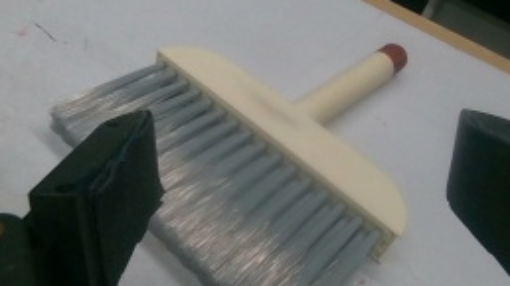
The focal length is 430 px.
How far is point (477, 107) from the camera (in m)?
0.337
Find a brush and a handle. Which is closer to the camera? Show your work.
Brush: pixel (281, 210), depth ≈ 18.4 cm
Handle: pixel (356, 81), depth ≈ 28.0 cm
Depths: 18.4 < 28.0
Closer to the camera: brush
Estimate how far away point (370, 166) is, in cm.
21.1
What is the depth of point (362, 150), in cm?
25.9
